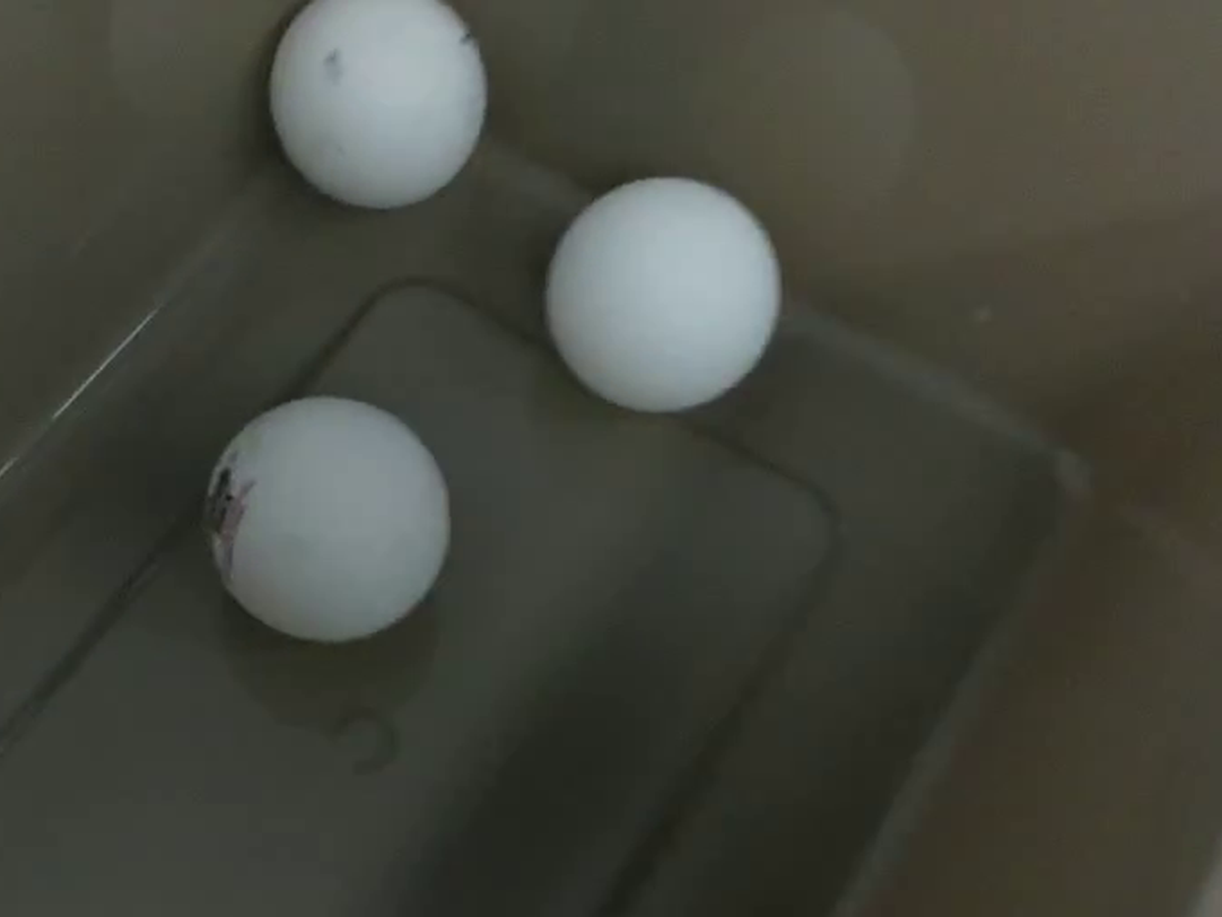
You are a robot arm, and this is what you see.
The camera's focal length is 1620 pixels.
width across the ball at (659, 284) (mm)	40
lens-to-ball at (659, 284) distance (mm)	277
